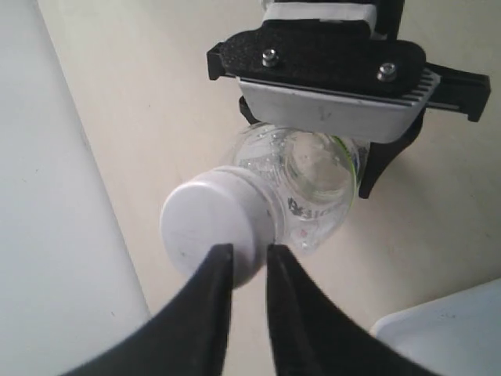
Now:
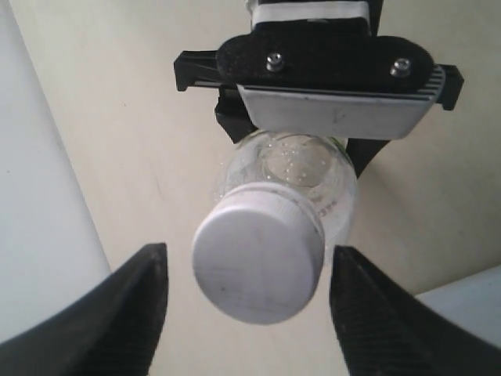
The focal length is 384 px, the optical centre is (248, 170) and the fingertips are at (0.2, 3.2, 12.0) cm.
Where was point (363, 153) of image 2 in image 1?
[382, 157]
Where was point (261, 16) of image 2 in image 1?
[270, 14]
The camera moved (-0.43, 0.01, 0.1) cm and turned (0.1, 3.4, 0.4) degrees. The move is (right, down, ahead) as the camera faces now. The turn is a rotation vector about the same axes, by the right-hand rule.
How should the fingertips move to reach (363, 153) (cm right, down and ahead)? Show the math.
Same point in image 1: (382, 157)
Lens distortion: small
Corrected for the turn = (382, 157) rotated by (-0.1, -3.4, -0.4) degrees = (357, 157)
Disparity in x = 357 − 363 = -6 px, too small to triangulate
Depth ≈ 20.1 cm
Right of the camera = (x − centre x) × depth ÷ focal length = (363 − 248) × 20.1 ÷ 384 = 6.0 cm
Down from the camera = (y − centre y) × depth ÷ focal length = (153 − 170) × 20.1 ÷ 384 = -0.9 cm
From the fingertips = (right, down, depth) − fingertips = (6.0, -0.9, 20.1) − (0.2, 3.2, 12.0) = (5.8, -4.1, 8.1) cm
Is that point where the fingertips would close? no
